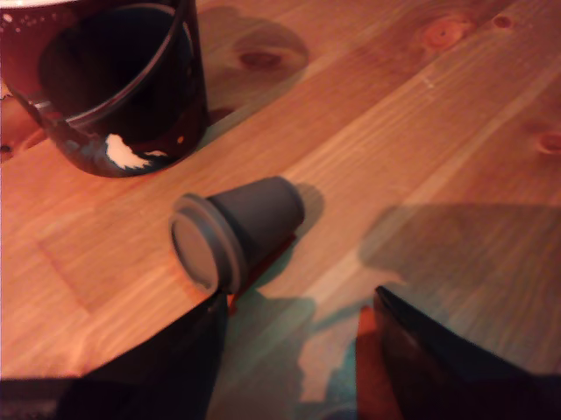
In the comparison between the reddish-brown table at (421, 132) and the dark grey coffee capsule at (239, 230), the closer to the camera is the dark grey coffee capsule.
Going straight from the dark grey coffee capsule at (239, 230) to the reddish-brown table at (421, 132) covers 11 centimetres.
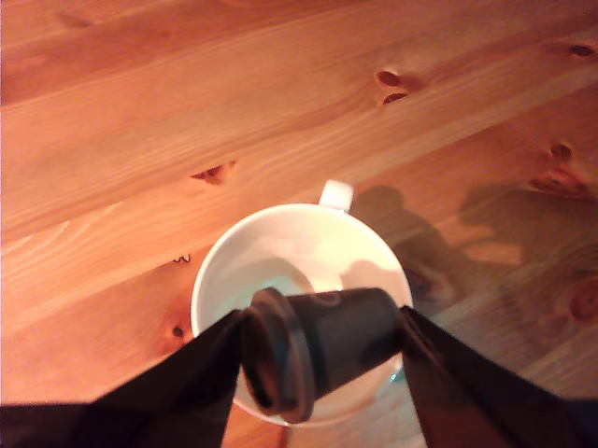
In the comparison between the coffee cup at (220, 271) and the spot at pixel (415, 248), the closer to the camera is the coffee cup at (220, 271).
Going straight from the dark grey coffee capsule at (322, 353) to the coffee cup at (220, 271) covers 8 centimetres.
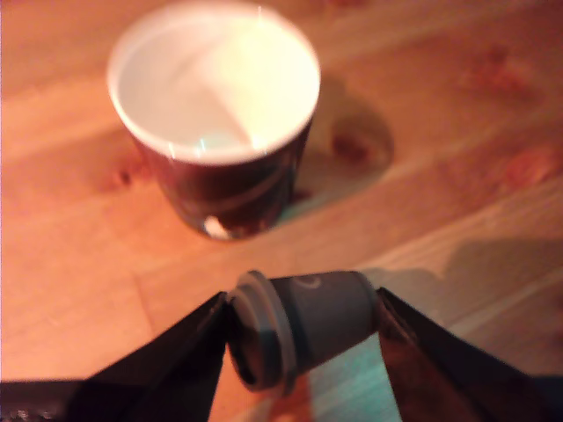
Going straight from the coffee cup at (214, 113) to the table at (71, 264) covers 11 centimetres.
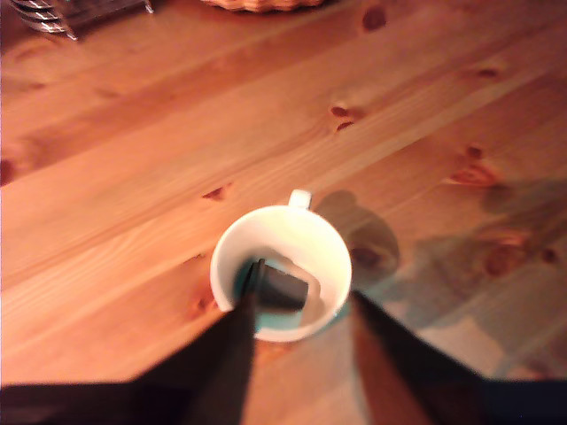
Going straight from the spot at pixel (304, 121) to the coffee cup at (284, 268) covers 15 centimetres.
